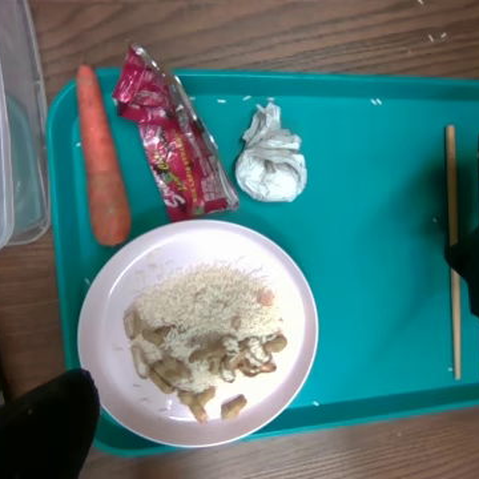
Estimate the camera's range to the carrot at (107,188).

Approx. 30.9 centimeters

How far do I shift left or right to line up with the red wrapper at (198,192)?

8.1 centimeters left

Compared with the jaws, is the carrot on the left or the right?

Left

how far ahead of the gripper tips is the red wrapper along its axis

Approx. 24.6 centimeters

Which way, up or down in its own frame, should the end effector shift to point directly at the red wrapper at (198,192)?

Down

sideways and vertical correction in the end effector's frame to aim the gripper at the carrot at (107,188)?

14.1 centimeters left, 3.0 centimeters down

